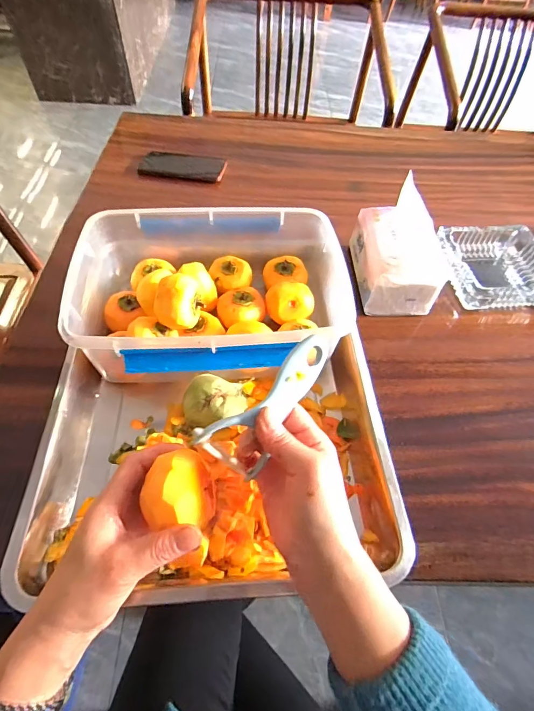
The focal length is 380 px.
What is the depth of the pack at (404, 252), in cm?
54.2
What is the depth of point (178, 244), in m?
0.424
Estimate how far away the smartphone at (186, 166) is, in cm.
74.4
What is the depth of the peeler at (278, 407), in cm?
28.4
